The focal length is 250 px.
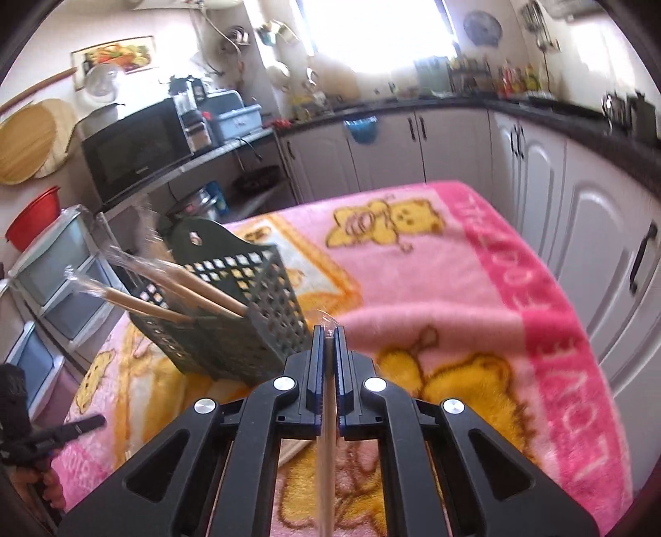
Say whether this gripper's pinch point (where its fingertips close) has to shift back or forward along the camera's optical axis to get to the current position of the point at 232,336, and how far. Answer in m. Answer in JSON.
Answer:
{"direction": "forward", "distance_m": 0.057}

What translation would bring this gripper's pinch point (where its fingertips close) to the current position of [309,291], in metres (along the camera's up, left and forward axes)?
(0.010, 0.027, 0.213)

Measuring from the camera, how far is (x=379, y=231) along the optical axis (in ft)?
1.378

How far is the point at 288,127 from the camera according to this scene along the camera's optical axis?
4.497ft

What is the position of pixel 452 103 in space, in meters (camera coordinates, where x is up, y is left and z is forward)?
(0.871, -0.643, 0.987)

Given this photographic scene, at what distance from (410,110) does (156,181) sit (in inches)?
48.93

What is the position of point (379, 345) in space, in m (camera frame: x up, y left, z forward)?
(-0.073, -0.051, 0.243)

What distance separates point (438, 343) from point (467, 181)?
1.353 meters

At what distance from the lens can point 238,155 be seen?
1.601m

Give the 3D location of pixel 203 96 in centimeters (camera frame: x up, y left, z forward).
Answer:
(85.3, 60.3, 90.1)

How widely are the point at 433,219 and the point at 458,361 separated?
0.277 meters

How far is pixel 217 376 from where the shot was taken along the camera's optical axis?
0.830 feet

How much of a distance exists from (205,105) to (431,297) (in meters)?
1.578

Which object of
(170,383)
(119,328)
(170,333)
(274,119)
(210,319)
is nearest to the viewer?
(210,319)

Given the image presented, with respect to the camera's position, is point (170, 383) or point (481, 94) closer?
point (170, 383)

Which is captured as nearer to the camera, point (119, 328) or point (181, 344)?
point (181, 344)

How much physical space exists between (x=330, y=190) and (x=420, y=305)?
144.4cm

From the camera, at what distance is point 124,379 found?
281 millimetres

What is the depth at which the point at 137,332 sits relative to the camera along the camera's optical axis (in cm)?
37.3

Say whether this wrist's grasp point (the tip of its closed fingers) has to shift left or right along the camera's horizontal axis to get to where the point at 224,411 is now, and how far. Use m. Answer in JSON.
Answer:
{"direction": "left", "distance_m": 0.036}

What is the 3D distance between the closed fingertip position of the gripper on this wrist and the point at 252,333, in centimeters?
7.3

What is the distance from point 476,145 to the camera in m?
1.074

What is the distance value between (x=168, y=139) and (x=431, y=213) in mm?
892

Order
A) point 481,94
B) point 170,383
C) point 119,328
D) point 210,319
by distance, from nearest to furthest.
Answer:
point 210,319 → point 170,383 → point 119,328 → point 481,94

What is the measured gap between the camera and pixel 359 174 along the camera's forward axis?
56.89 inches

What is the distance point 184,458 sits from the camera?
43 millimetres

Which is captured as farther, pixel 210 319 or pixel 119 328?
pixel 119 328
